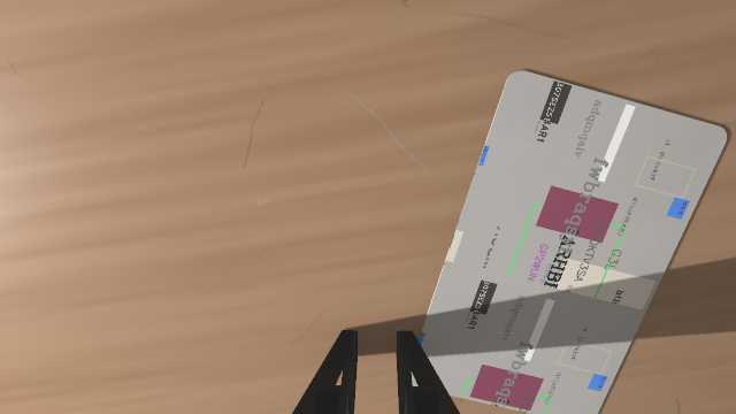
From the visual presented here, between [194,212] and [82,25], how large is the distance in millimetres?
48

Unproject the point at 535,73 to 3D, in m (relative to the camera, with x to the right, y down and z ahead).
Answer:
(0.038, -0.030, 0.129)

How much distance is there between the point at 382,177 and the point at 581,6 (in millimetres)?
58

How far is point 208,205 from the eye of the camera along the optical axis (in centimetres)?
13.8

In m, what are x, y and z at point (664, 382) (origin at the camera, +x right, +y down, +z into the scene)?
(0.080, 0.047, 0.154)

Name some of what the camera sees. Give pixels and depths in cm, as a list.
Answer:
- card (562, 244): 14.1 cm

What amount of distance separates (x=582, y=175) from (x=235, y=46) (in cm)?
8.6

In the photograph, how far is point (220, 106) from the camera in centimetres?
13.1

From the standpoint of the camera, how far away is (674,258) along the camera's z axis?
0.143 meters

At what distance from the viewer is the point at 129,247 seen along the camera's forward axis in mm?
141

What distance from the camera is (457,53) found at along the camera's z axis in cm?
12.7

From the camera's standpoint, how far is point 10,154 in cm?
13.4

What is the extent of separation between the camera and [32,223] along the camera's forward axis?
139mm

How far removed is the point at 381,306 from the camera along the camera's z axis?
0.147 metres

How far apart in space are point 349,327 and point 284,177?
43 millimetres
